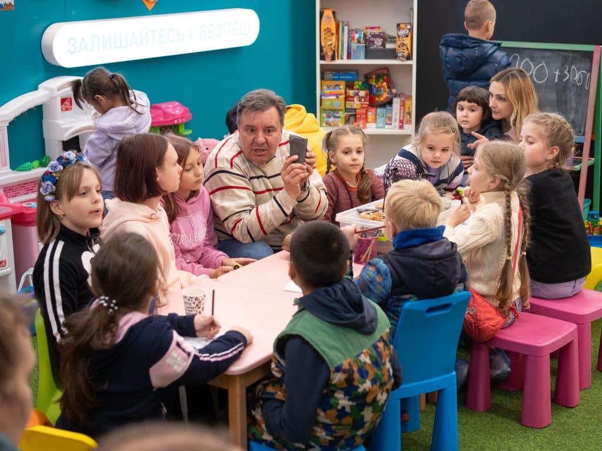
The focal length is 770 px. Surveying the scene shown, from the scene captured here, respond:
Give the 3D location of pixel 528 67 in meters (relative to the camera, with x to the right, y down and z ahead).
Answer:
(1.72, -1.20, 5.88)

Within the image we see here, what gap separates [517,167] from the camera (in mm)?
3129

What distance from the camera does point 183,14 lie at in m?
5.55

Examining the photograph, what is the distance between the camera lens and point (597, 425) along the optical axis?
3.18m

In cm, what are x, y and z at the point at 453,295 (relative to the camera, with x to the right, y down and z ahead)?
(51, 23, 259)

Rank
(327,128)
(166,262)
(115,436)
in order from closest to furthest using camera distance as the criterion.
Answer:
1. (115,436)
2. (166,262)
3. (327,128)

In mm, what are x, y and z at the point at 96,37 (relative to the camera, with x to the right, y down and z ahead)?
(-1280, -1180, 4852)

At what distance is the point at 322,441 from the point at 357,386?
207mm

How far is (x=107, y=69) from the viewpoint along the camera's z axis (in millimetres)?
5098

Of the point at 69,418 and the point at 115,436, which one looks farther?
the point at 69,418

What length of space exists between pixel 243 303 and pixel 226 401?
459 mm

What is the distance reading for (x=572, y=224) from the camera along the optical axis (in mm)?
3436

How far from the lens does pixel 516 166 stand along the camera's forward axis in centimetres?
313

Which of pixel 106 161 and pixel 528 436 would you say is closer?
pixel 528 436

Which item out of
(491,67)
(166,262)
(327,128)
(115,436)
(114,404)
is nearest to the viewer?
(115,436)

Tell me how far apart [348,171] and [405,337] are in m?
1.40

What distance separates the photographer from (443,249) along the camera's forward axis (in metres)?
2.60

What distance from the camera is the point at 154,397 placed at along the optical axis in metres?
2.14

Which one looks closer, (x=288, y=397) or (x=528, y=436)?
(x=288, y=397)

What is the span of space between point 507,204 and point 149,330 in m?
1.67

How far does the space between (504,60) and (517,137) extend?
2.90 ft

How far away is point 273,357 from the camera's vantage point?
230 centimetres

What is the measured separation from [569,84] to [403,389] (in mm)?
3751
